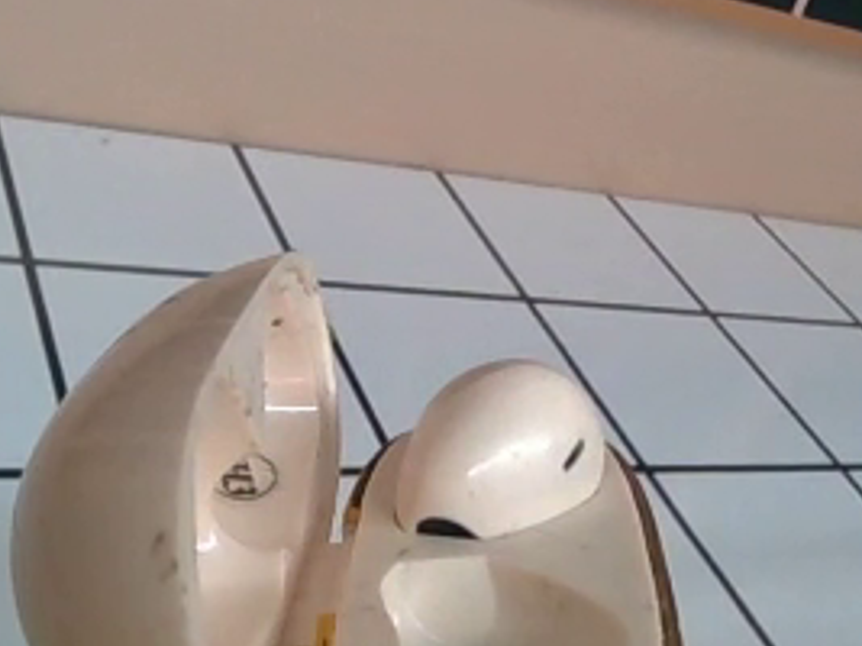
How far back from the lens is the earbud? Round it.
approximately 9 cm
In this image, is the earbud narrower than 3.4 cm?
yes
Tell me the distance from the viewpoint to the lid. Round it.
approximately 7 cm
